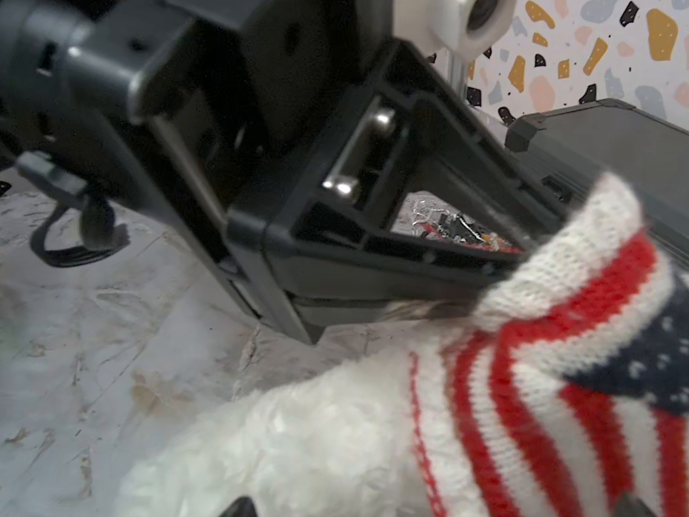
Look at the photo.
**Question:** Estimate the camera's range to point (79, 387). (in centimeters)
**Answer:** About 37.9 centimeters from the camera.

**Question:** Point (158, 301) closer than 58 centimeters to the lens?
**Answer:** Yes.

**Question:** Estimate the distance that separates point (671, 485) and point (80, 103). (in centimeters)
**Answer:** The distance is about 13.7 centimeters.

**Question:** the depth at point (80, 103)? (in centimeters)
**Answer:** Roughly 8.0 centimeters.

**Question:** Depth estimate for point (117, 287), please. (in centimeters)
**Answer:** 46.3 centimeters or so.

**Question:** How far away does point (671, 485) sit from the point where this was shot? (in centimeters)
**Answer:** It's 9.0 centimeters away.

